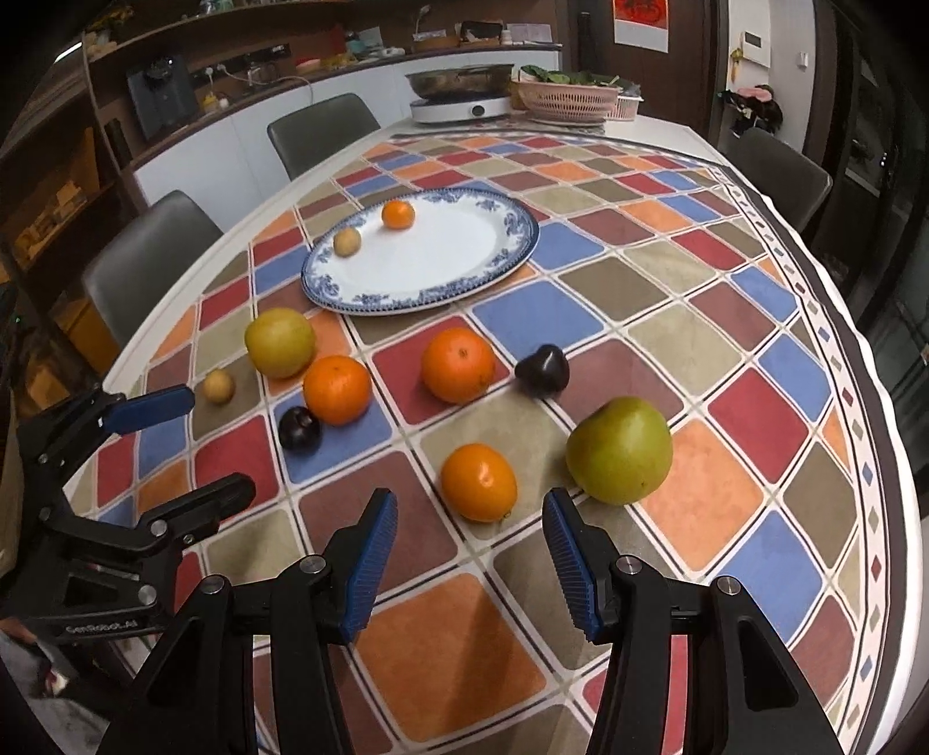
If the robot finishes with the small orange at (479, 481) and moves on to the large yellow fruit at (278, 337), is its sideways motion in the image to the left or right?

left

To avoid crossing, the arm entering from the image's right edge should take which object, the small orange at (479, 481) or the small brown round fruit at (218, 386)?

the small orange

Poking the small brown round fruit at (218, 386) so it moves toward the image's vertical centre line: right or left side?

left

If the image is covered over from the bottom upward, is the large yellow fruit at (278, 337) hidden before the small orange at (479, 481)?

no

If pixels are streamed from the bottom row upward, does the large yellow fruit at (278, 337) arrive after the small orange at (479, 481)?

yes

